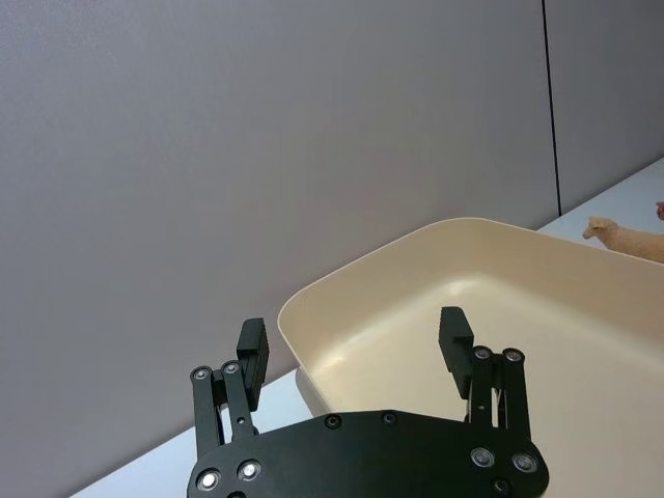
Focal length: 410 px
Query: What's the camera's distance to the spot at (x=618, y=314)?
Result: 0.333 m
Query: Report the depth value at the spot at (x=347, y=153).
Result: 0.397 m
Query: The spot at (x=538, y=352) or the spot at (x=521, y=479): which one is nearer the camera?
Result: The spot at (x=521, y=479)
Query: Which has the lower depth value, the spot at (x=324, y=319) or the spot at (x=378, y=417)?
Result: The spot at (x=378, y=417)
Query: What is the direct line distance between the spot at (x=324, y=319) and the spot at (x=337, y=395)?
Result: 0.077 m
Query: How far is the spot at (x=337, y=395) from me, looking through this camera?
Result: 0.365 m
